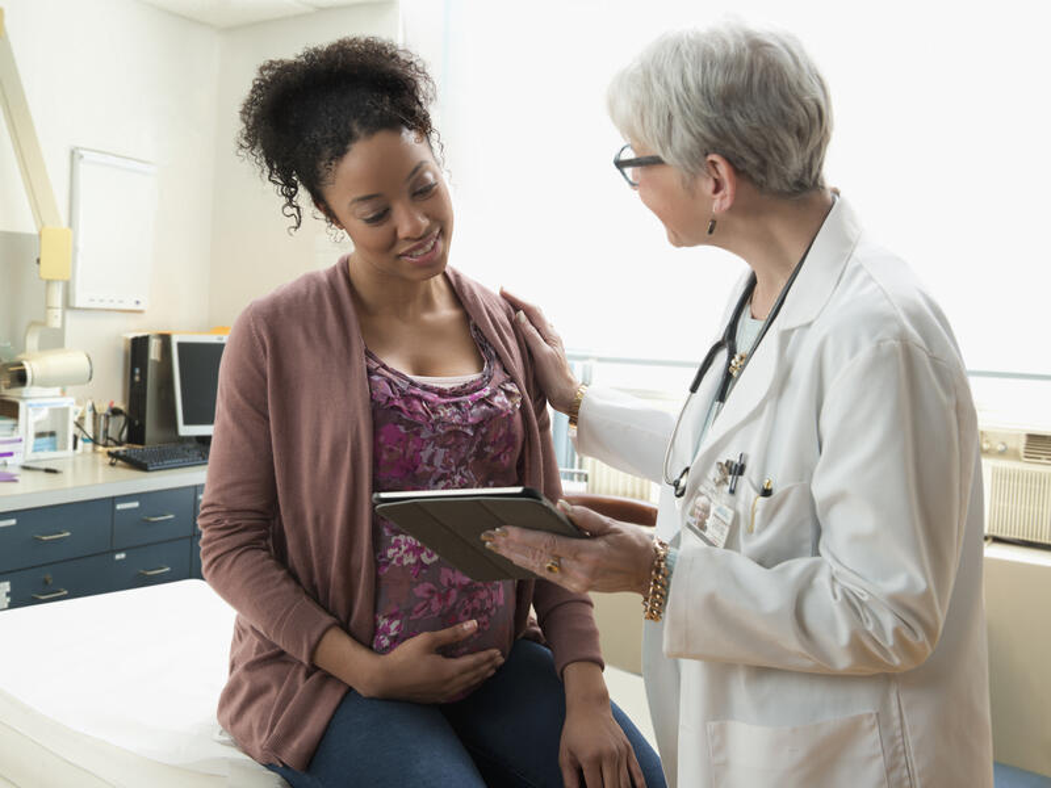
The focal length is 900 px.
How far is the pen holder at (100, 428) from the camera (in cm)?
335.0
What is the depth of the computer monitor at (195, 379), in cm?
342.4
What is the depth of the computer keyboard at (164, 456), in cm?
304.5
